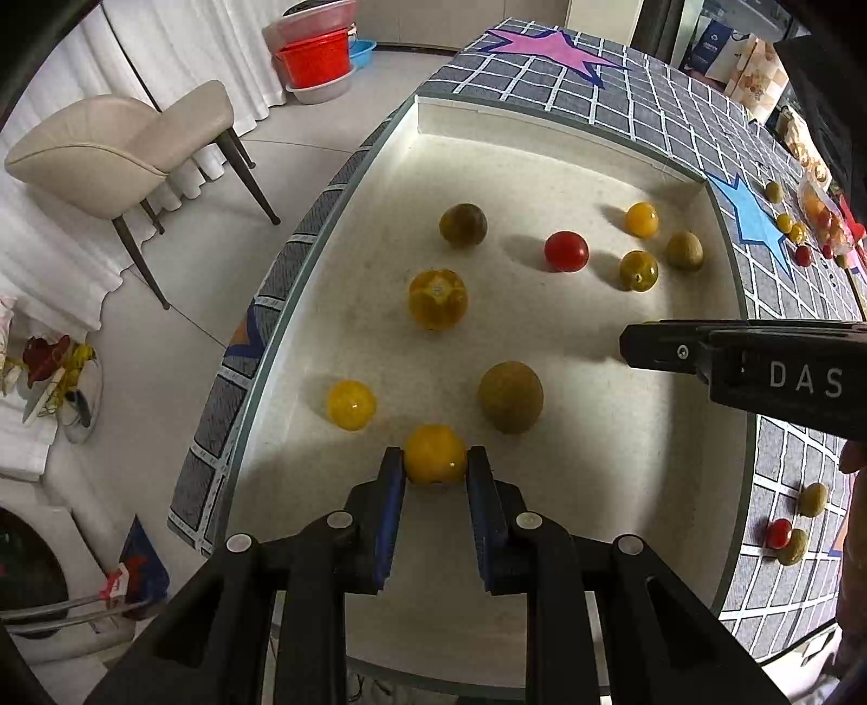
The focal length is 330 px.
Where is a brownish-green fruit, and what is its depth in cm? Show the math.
Position in the image: (510, 388)
Edges: (496, 365), (528, 429)
Apparent span = √((528 - 496)² + (429 - 365)²) = 72 px
True span ≈ 2.6 cm
Depth = focal length × true span / apparent span = 330 × 2.6 / 72 = 11.9 cm
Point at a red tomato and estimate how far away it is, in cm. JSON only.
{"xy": [567, 253], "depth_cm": 14.0}
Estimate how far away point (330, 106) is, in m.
1.066
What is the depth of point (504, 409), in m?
0.116
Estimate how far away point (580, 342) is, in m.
0.144
